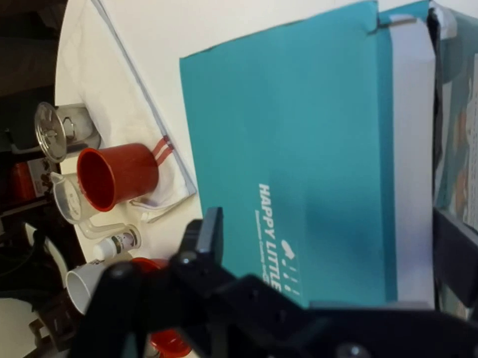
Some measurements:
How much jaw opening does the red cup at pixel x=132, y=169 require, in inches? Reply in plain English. My estimate is 3.1 inches.
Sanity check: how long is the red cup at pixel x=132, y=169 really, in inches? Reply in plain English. Maybe 4.7 inches.
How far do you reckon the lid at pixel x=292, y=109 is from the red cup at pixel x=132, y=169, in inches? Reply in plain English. Around 15.0 inches, point to point.
